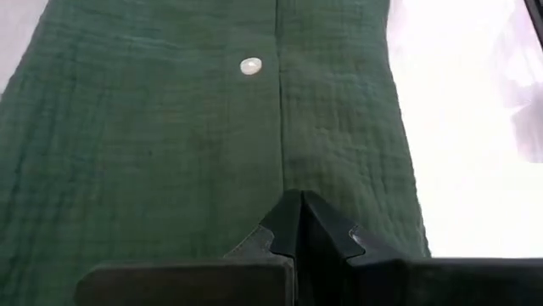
Q1. Can you tell how far the surface at (483,185) is from the camera? Report lengths in inches.
A1. 7.1

Q2. Depth-wise, which is further back, the surface at (139,274) or the surface at (316,108)?
A2. surface at (316,108)

Q3. Checking: how far is the surface at (318,151) from the surface at (483,185)? Report lengths in inches.
A3. 5.0

Q4. How much distance lies between the surface at (179,139) and the surface at (486,238), point to point? Report lengths in inches.
A4. 7.4

